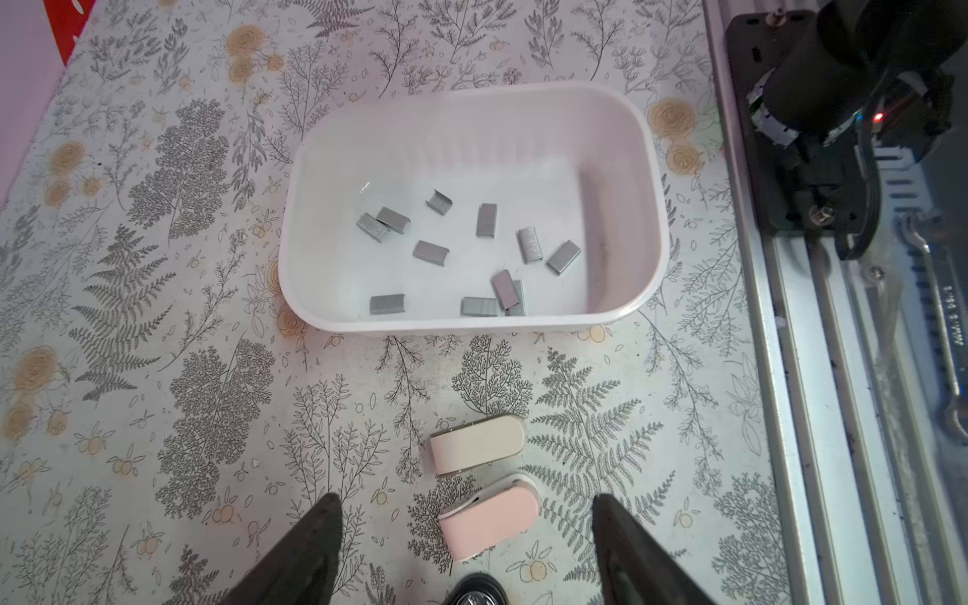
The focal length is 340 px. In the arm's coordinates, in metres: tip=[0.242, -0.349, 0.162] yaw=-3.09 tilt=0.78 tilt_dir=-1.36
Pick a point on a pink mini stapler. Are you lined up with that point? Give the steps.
Pink mini stapler: at (490, 520)
Where the gripper would land, going straight down: (500, 461)
Offset right in the image ≈ -0.004 m
Offset up in the image ≈ -0.027 m
Image right, in the arm's axes = (cos(yaw), sin(yaw)) = (cos(-3.09), sin(-3.09)) = (-0.999, -0.052)
Image up, in the arm's axes = (-sin(yaw), cos(yaw)) = (0.052, -0.999)
Move = offset right × image right + offset up × image up = -0.004 × (-0.999, -0.052) + (-0.027) × (0.052, -0.999) = (0.003, 0.027) m
Target = tip + move = (0.242, -0.349) + (0.003, 0.027) = (0.245, -0.322) m
Length of the move = √(0.003² + 0.027²) = 0.027 m
Lined up (within 0.02 m)? 0.027 ≥ 0.02, so no
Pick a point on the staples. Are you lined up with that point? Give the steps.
Staples: at (431, 252)
Where the gripper would land, going straight down: (500, 461)
Offset right in the image ≈ -0.051 m
Offset up in the image ≈ 0.151 m
Image right, in the arm's axes = (cos(yaw), sin(yaw)) = (cos(-3.09), sin(-3.09)) = (-0.999, -0.052)
Image up, in the arm's axes = (-sin(yaw), cos(yaw)) = (0.052, -0.999)
Move = offset right × image right + offset up × image up = -0.051 × (-0.999, -0.052) + 0.151 × (0.052, -0.999) = (0.059, -0.148) m
Target = tip + move = (0.242, -0.349) + (0.059, -0.148) = (0.301, -0.497) m
Length of the move = √(0.059² + (-0.148)²) = 0.159 m
Lined up (within 0.02 m)? 0.159 ≥ 0.02, so no
